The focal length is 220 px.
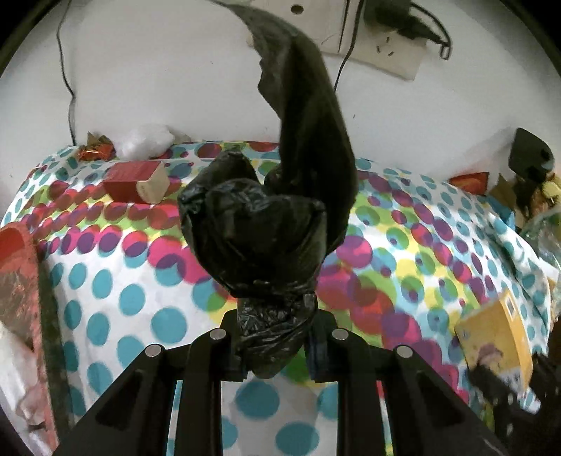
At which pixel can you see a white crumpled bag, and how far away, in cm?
(147,141), 18.5 cm

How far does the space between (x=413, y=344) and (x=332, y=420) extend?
2.98 inches

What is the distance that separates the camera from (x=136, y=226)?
6.03 inches

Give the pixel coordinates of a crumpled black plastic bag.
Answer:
(259,241)

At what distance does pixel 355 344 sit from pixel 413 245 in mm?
142

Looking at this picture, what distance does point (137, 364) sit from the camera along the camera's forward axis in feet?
0.17

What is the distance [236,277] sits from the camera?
0.213 feet

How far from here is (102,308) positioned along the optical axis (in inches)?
4.33

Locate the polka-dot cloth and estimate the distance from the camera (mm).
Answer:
[105, 280], 122 mm

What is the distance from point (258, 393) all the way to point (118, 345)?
9.5 cm

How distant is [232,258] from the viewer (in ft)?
0.20

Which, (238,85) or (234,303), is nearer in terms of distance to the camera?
(234,303)

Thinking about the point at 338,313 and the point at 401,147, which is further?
the point at 401,147

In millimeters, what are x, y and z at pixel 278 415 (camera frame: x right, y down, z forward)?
(-1, 99, 90)

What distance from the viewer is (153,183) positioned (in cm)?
15.5

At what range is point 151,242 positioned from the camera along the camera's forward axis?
0.15 metres

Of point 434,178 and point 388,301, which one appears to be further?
point 434,178

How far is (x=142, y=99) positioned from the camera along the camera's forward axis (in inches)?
6.88

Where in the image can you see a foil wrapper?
[96, 151]

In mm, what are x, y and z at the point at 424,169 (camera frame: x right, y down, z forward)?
(201, -95, 240)

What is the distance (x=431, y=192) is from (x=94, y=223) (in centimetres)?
37.9
